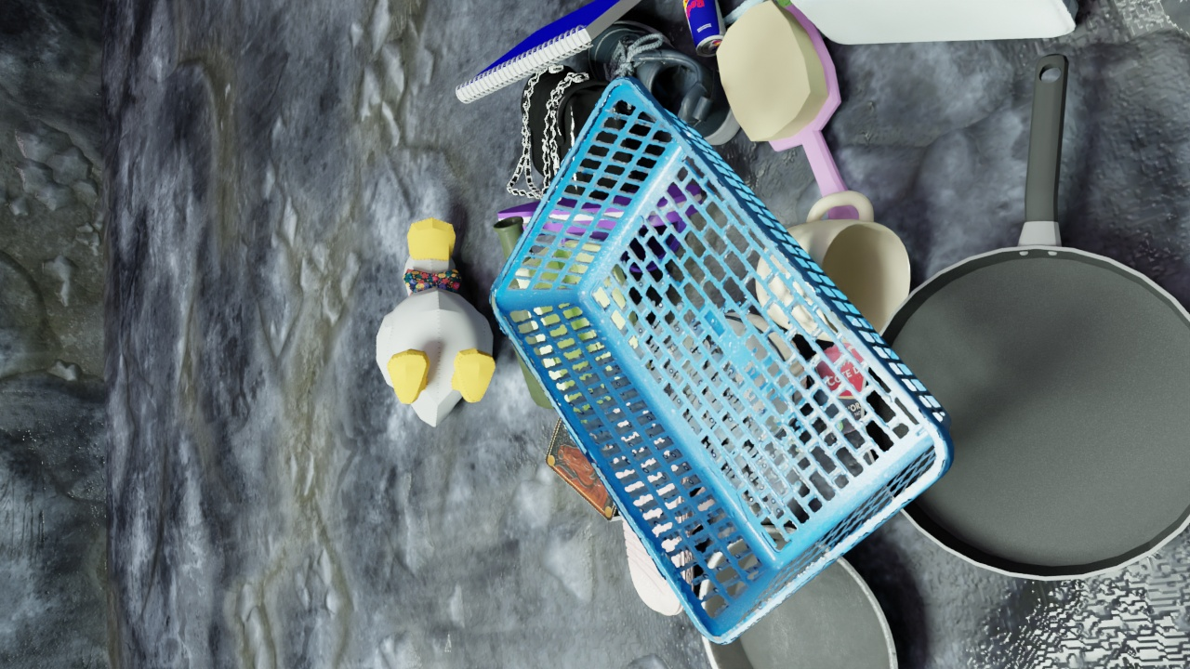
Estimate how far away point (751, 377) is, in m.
0.716
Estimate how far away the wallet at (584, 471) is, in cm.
92.5
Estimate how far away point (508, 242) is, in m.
0.859
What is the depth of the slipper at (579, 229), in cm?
88.4
